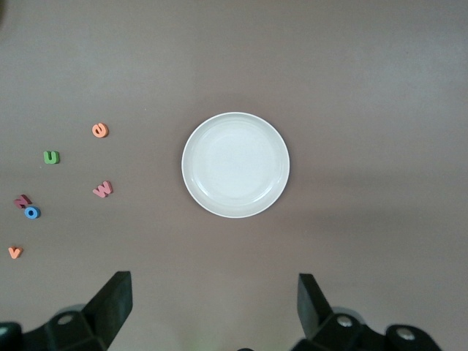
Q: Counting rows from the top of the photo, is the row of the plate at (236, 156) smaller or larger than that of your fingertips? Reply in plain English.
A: The row number is smaller for the plate at (236, 156).
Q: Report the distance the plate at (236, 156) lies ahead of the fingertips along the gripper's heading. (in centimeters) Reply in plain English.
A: The axial distance from the jaws to the plate at (236, 156) is 38.0 centimeters.
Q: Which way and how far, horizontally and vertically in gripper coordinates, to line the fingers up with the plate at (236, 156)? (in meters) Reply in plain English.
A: Aligning the claw with the plate at (236, 156) in gripper coordinates takes 0.016 meters right and 0.053 meters up.
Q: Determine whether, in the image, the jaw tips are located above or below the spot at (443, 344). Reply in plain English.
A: The jaw tips appear above the spot at (443, 344) in the image.
